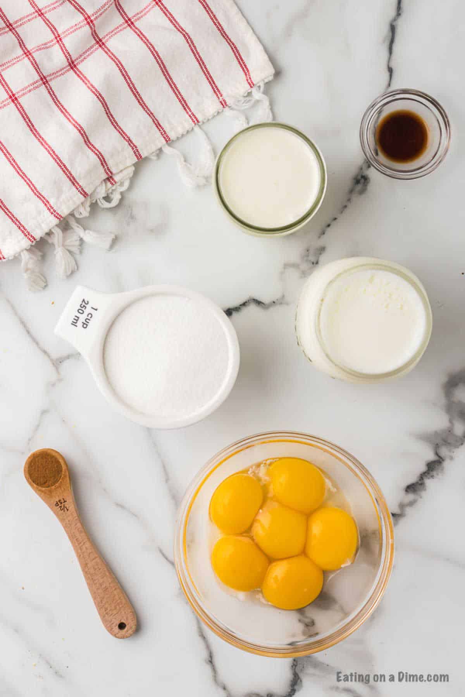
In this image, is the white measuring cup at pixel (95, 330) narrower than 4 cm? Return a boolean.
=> False
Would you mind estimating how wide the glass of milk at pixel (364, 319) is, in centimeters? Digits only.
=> 8.6
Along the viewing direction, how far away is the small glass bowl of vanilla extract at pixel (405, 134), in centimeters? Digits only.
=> 59.3
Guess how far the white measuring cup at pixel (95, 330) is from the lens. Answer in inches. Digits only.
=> 21.9
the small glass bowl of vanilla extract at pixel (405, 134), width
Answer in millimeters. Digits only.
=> 63
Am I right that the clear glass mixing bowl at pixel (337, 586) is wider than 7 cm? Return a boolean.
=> True
